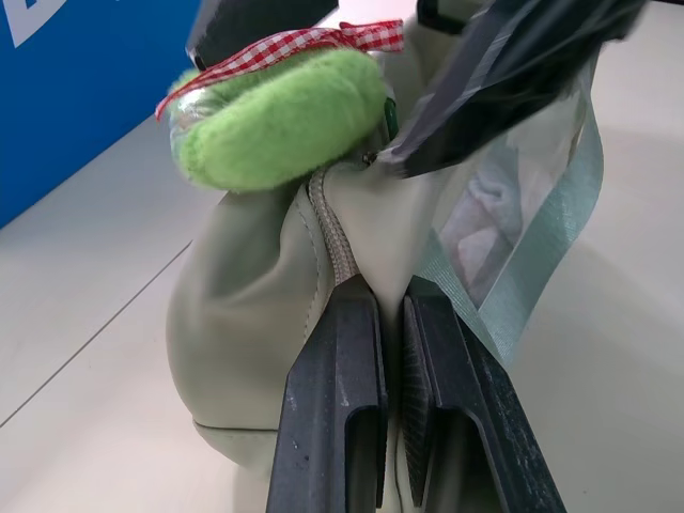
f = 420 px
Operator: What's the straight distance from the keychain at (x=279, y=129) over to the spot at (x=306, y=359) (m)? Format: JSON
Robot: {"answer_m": 0.047}
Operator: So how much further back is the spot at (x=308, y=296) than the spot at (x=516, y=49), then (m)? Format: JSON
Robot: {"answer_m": 0.028}
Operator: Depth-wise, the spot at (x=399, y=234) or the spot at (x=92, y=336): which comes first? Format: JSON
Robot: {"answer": "spot at (x=399, y=234)"}
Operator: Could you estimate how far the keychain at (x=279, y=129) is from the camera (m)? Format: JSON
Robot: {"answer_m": 0.087}
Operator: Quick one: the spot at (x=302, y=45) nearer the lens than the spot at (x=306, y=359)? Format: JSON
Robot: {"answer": false}
